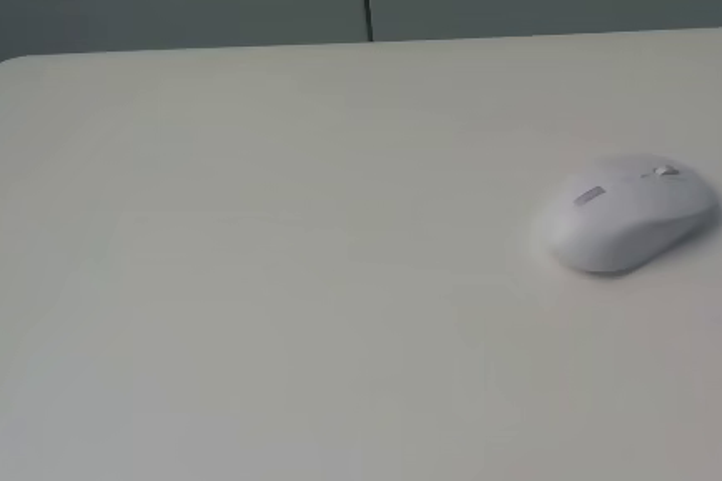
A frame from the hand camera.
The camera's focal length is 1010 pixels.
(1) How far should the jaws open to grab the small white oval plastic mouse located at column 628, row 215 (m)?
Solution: 0.065 m
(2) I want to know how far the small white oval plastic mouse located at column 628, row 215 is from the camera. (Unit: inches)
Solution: 20.8 in
